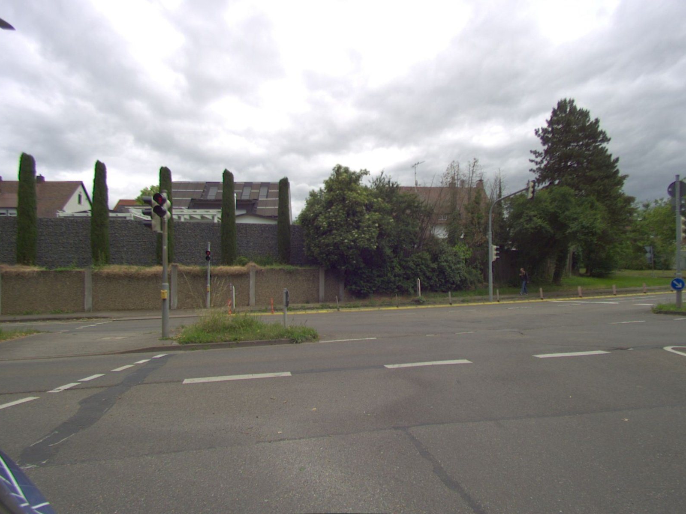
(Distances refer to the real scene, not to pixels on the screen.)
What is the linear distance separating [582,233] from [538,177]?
755 cm

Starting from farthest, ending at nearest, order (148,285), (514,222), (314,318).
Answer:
(514,222) > (148,285) > (314,318)

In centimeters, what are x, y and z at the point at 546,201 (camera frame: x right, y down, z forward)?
(1477, -396, 3104)

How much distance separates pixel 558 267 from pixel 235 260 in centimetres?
2654

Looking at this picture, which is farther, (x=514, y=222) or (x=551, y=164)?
(x=551, y=164)

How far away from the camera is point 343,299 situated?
25708 mm

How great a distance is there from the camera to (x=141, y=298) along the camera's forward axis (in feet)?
73.1

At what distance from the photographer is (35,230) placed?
23189mm

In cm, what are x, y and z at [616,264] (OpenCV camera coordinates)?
(3041, 86, 4742)

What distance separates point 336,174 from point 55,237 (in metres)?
16.4

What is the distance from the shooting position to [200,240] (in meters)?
26.3

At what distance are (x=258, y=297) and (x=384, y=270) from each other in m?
7.65

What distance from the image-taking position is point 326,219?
2421cm

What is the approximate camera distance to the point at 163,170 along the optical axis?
80.8ft

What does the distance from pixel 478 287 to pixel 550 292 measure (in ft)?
19.1

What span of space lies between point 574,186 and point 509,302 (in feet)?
49.3

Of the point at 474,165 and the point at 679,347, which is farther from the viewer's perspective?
the point at 474,165

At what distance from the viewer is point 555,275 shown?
36048 mm

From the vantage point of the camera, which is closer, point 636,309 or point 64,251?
point 636,309

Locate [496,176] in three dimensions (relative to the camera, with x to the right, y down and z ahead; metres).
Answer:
(11.46, -5.84, 31.89)

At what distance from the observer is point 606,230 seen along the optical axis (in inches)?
1296

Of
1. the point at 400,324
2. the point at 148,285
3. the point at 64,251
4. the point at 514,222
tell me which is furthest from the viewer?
the point at 514,222

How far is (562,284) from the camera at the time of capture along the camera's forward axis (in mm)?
35755
